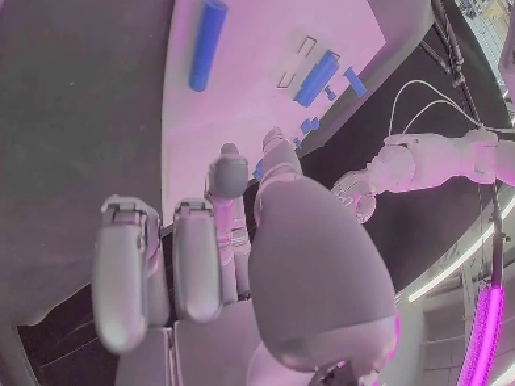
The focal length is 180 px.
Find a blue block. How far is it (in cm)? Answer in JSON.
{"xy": [327, 66], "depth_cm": 16.8}
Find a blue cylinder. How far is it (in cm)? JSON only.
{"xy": [213, 13], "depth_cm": 7.4}
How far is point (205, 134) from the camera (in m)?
0.184
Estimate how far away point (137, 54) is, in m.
0.077
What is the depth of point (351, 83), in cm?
26.1
